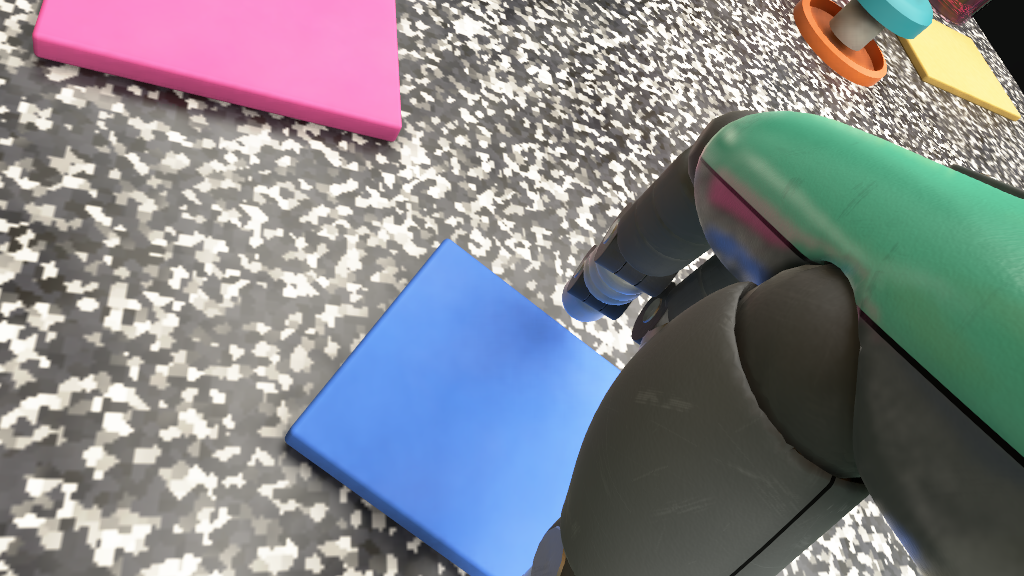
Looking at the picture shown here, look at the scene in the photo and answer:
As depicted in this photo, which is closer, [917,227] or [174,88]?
[917,227]

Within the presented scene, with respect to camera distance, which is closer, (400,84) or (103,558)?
(103,558)

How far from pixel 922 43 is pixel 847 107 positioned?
8.86 inches

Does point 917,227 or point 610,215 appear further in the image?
point 610,215

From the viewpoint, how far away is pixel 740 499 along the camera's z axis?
9.4cm

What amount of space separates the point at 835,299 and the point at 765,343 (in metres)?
0.010

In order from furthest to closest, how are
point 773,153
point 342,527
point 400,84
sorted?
point 400,84 > point 342,527 > point 773,153

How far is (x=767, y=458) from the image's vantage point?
0.091 meters

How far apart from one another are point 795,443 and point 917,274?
0.026 metres

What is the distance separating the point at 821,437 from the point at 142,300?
0.655ft

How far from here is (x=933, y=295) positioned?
0.078 metres

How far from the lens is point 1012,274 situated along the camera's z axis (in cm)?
7.4

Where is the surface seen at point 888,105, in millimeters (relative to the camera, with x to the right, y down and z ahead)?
(318, -154, 579)

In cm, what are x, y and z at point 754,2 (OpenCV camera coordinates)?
(19.6, -23.0, 55.4)

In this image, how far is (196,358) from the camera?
0.697 feet

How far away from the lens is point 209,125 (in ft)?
0.841

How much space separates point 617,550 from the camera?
4.18 inches

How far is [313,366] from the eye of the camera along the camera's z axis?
0.229 metres

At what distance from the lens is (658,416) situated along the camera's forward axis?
100 millimetres

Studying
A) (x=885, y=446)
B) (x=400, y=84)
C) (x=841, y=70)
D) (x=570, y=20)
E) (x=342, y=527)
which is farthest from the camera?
(x=841, y=70)

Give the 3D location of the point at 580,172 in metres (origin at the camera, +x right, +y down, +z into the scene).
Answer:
(0.034, -0.058, 0.344)

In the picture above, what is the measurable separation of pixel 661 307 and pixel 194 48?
0.644 ft

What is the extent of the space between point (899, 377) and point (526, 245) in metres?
0.230
